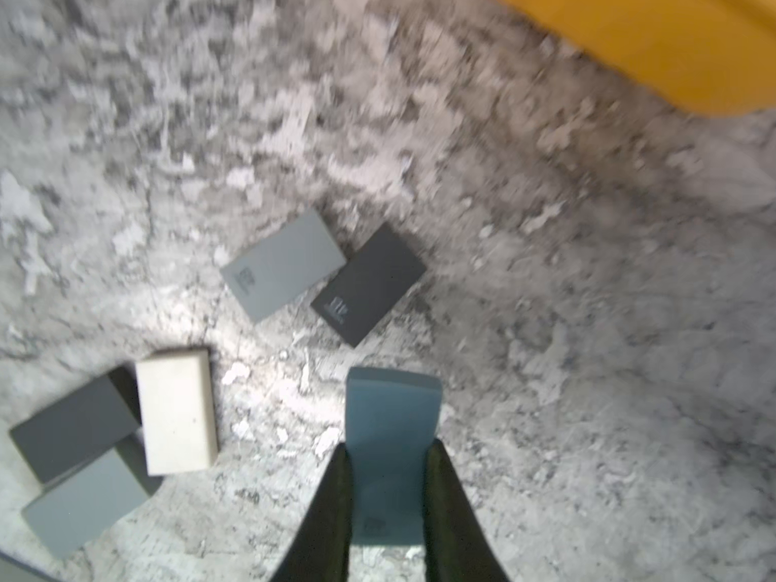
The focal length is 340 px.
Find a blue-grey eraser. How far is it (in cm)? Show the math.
Location: (392, 405)
Edge pixels: (381, 546), (395, 370)
Apparent span = sqrt((395 - 381)**2 + (546 - 370)**2) = 177 px
Actual span ~ 4.3 cm
Distance = focal length * actual span / apparent span = 340 * 4.3 / 177 = 8.3 cm
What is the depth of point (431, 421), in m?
0.085
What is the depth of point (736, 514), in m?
0.168
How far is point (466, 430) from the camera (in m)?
0.156
